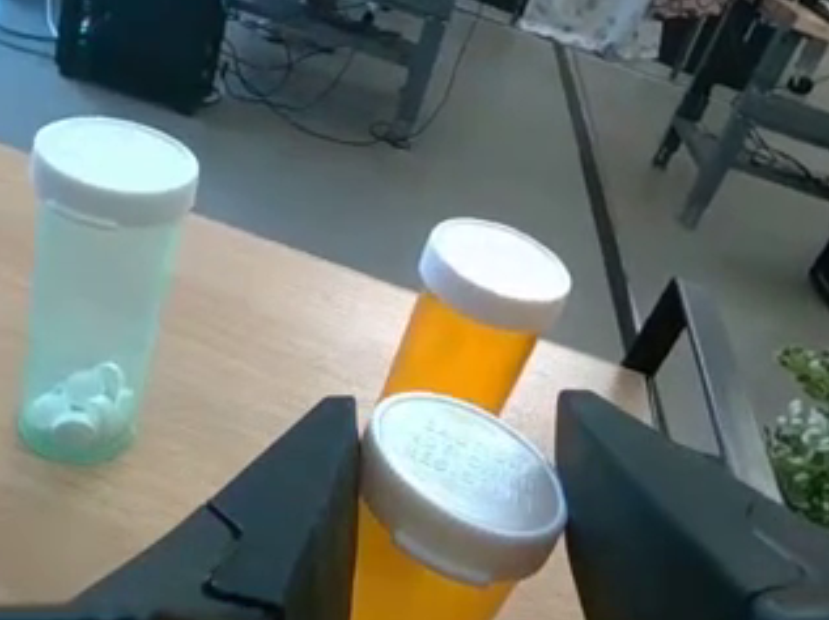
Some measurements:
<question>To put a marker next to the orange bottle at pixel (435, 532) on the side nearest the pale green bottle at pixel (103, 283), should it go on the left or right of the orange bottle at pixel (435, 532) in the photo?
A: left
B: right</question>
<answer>A</answer>
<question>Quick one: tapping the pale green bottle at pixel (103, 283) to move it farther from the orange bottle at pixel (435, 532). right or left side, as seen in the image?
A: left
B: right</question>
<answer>B</answer>
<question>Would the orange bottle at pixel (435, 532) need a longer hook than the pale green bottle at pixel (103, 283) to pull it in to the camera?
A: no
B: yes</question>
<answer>A</answer>
